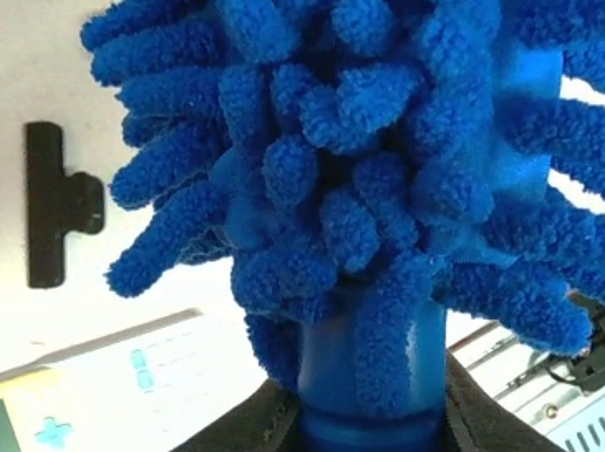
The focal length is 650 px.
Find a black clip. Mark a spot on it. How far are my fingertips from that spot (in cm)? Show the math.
Where the fingertips would meet: at (370, 357), depth: about 14.9 cm
Black clip: at (67, 204), depth: about 38.8 cm
Ahead = object depth - fingertip depth = 38.8 - 14.9 = 23.9 cm
Right of the fingertips: about -18.5 cm
Down from the fingertips: about -6.3 cm
Straight-line distance = sqrt(ahead^2 + right^2 + down^2) = sqrt(23.9^2 + (-18.5)^2 + (-6.3)^2) = 30.9 cm
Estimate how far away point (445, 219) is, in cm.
8.7
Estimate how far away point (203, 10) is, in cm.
10.1
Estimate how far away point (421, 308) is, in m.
0.097
